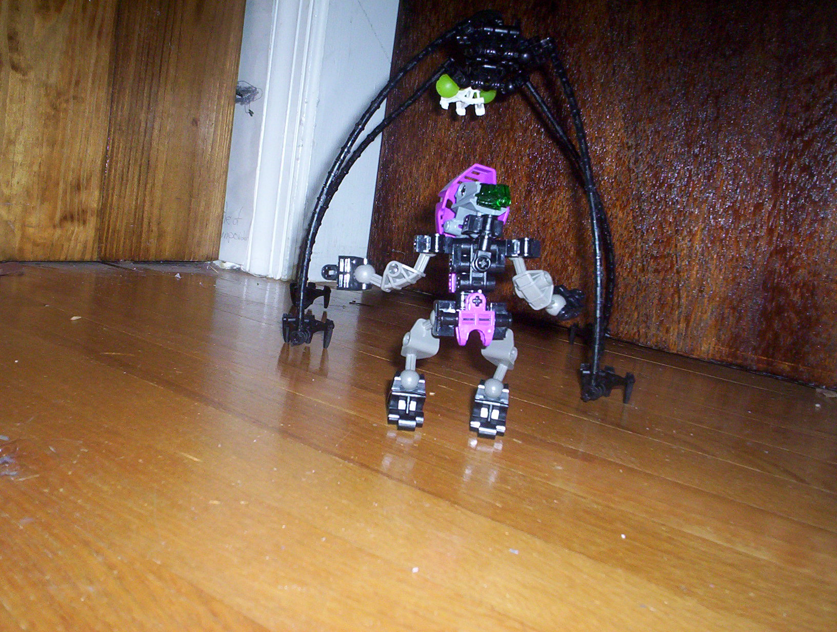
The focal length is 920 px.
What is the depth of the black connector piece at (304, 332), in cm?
62.0
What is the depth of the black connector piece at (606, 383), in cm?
58.3
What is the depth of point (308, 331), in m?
0.609
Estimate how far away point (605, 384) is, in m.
0.572
